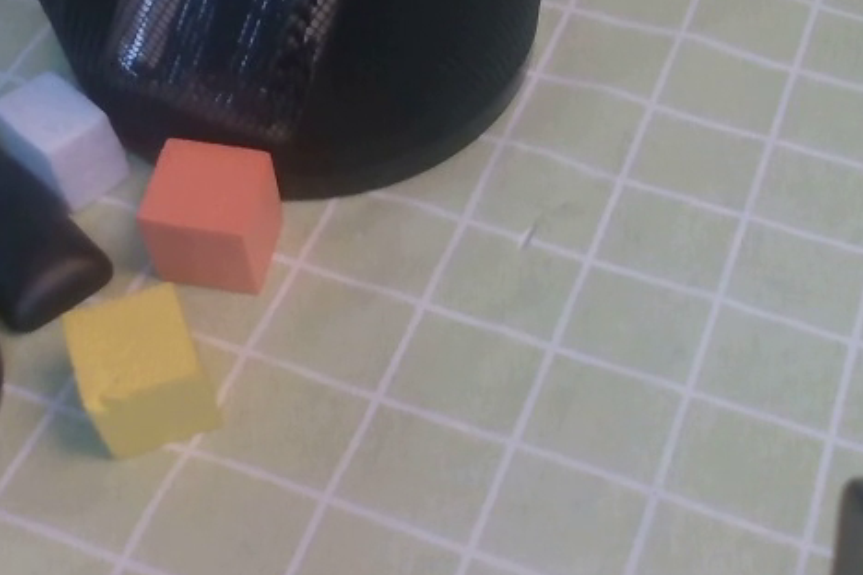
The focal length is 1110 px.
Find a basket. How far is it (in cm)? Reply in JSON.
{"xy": [382, 61], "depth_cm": 39.8}
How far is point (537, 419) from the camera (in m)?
0.36
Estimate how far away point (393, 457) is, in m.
0.35
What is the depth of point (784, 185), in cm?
41.9
